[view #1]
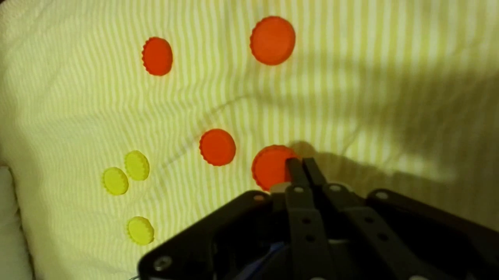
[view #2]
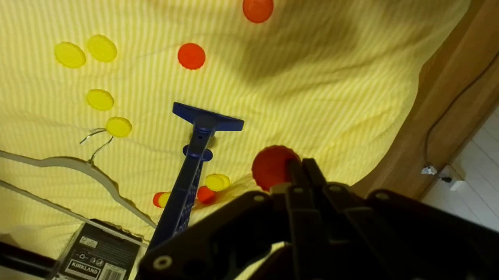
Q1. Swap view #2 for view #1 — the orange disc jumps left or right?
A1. right

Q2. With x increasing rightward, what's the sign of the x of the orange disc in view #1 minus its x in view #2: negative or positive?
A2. positive

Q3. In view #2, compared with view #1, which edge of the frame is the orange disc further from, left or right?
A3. right

